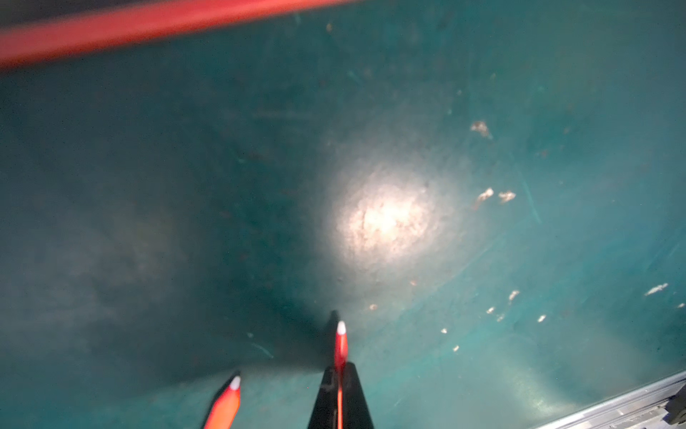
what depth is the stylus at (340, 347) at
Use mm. 90 mm
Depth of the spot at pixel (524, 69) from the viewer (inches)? 2.5 in
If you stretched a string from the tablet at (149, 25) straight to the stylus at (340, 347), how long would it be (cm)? 9.6 cm
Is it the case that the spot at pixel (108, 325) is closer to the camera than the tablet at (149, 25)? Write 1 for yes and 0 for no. 0
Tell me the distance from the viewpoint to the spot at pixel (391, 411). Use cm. 12.9 cm
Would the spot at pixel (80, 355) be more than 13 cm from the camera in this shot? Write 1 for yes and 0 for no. 0
